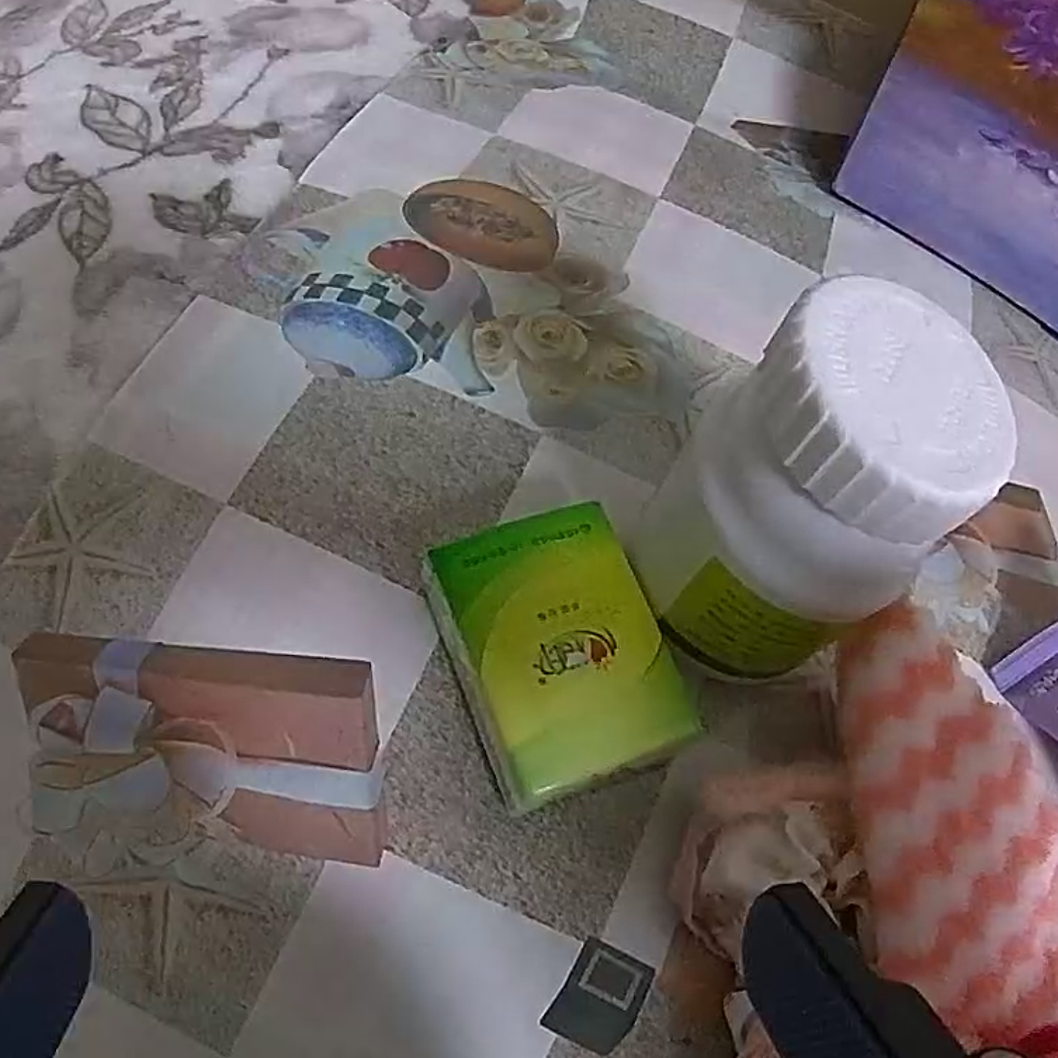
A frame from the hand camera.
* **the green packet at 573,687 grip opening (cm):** 4.8
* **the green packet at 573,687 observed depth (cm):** 18.8
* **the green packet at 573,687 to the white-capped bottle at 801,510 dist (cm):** 6.6
